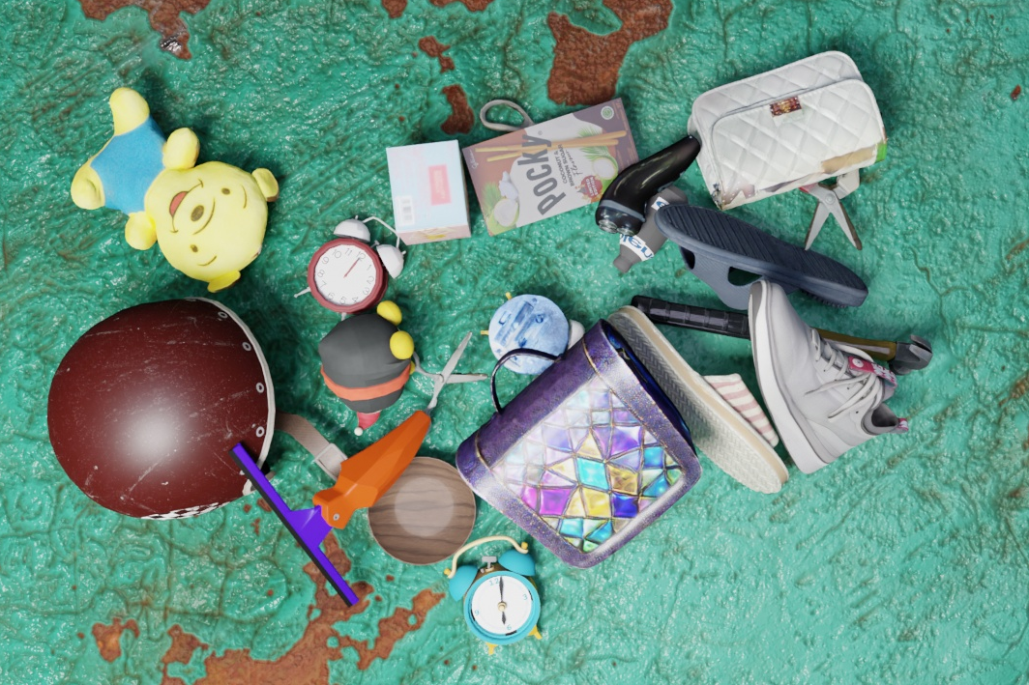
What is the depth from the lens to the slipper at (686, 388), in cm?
97.3
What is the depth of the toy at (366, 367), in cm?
96.4
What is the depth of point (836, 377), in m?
0.87
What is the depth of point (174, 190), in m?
0.93
